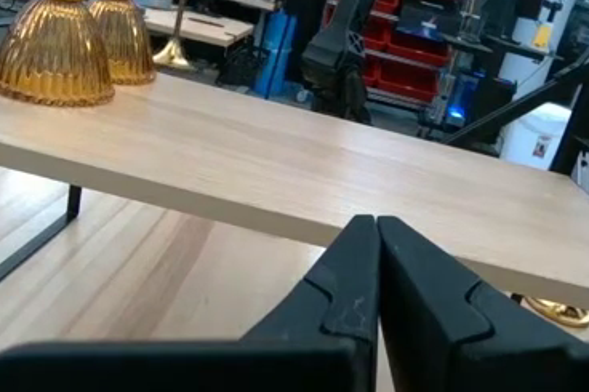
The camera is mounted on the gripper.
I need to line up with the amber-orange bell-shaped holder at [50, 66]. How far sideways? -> 16.6 cm left to line up with the amber-orange bell-shaped holder at [50, 66].
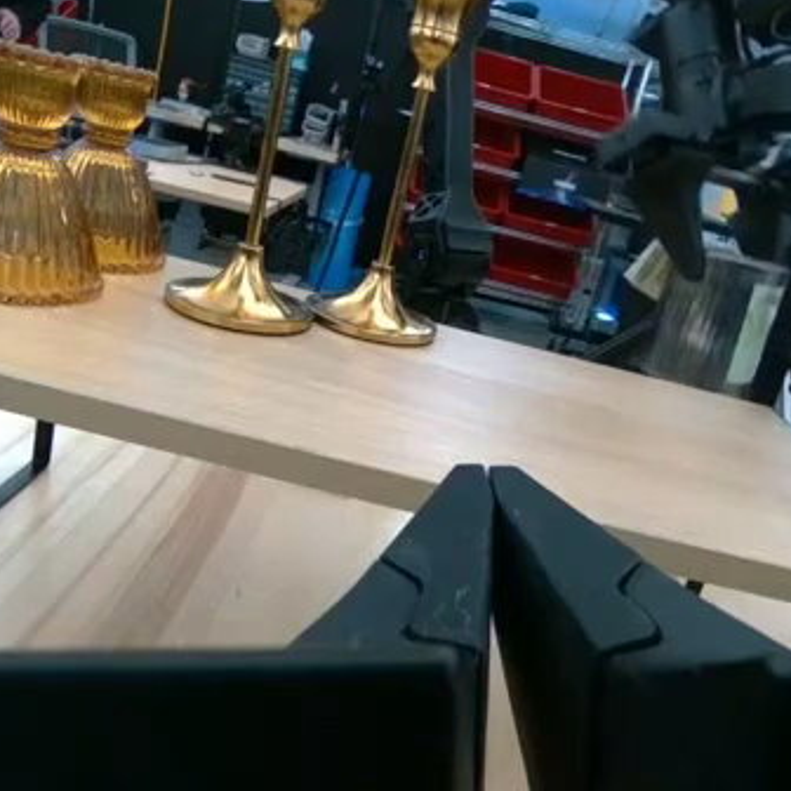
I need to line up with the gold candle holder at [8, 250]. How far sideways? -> 16.8 cm left to line up with the gold candle holder at [8, 250].
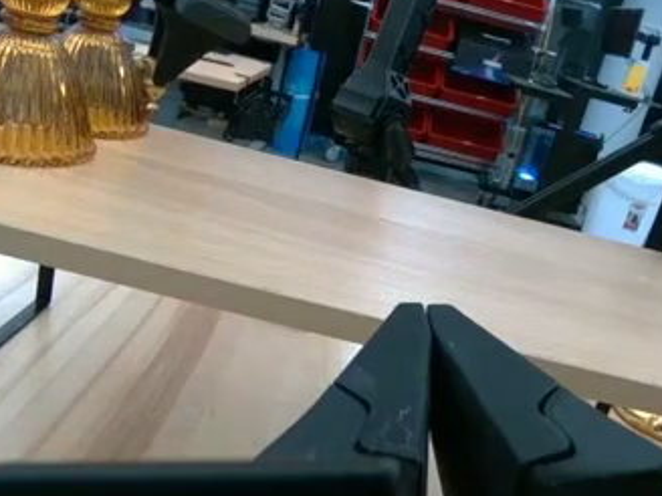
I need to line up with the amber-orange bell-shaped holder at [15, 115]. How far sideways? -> 16.6 cm left to line up with the amber-orange bell-shaped holder at [15, 115].
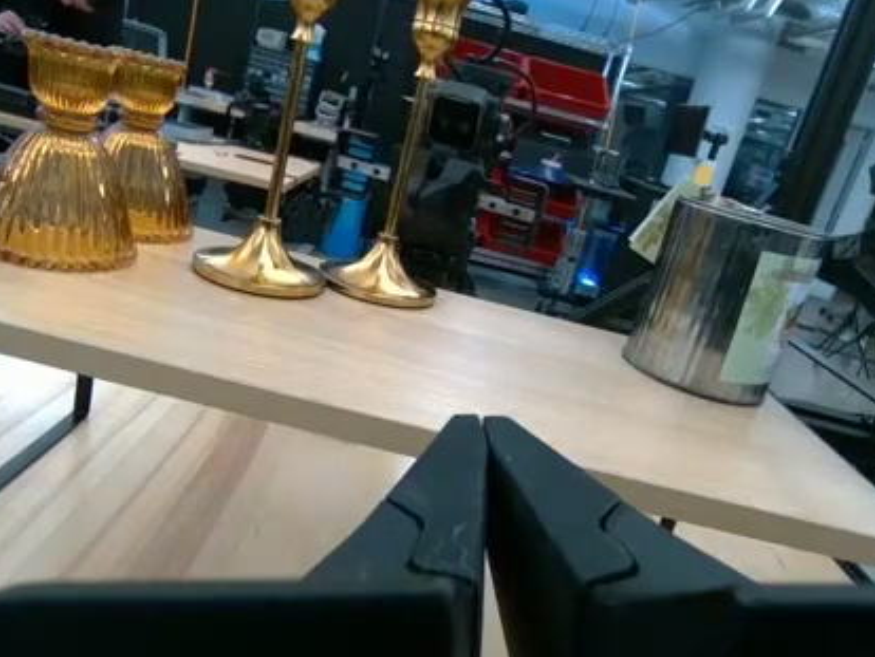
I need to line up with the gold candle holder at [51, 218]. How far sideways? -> 16.8 cm left to line up with the gold candle holder at [51, 218].
